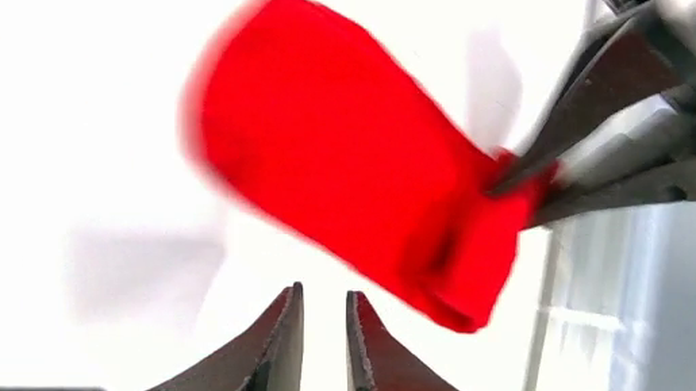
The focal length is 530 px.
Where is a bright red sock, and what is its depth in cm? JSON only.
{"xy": [303, 115], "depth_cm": 20.6}
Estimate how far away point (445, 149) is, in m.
0.232
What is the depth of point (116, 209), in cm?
18.2
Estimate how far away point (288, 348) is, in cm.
10.4
